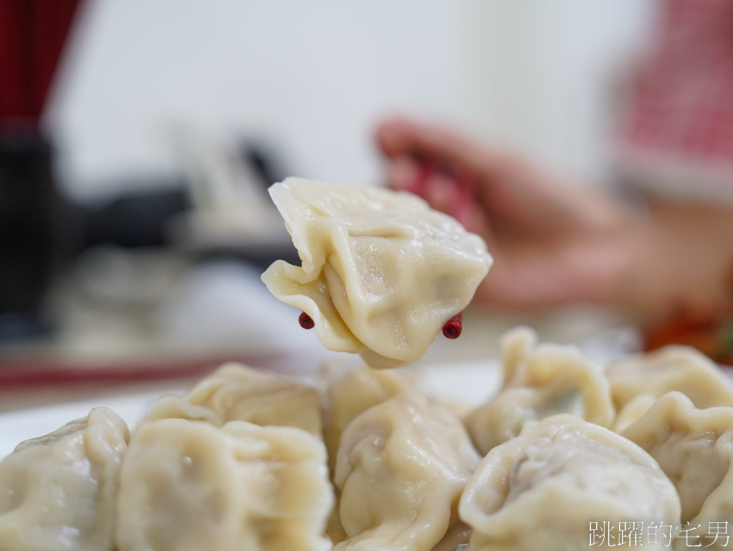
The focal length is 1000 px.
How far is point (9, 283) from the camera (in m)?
0.327
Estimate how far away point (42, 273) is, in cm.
33.1
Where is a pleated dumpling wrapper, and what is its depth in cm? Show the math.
Pixel: (374, 268)
Edges: (271, 195), (462, 308)
Size in pixels = √((462 − 271)² + (308 − 195)²) = 222 px
True size ≈ 5.0 cm
Depth = focal length × true size ÷ size in pixels = 1000 × 5.0 ÷ 222 = 22.5 cm
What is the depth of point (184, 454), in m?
0.214
